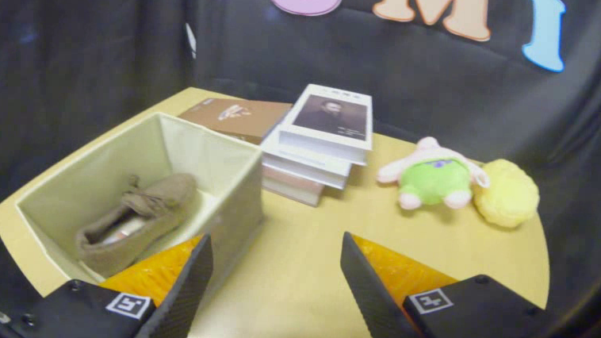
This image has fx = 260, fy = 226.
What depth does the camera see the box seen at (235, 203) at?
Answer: 278 millimetres
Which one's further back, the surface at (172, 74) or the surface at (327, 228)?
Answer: the surface at (172, 74)
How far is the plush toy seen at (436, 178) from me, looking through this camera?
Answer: 421 millimetres
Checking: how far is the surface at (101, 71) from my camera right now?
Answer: 558 millimetres
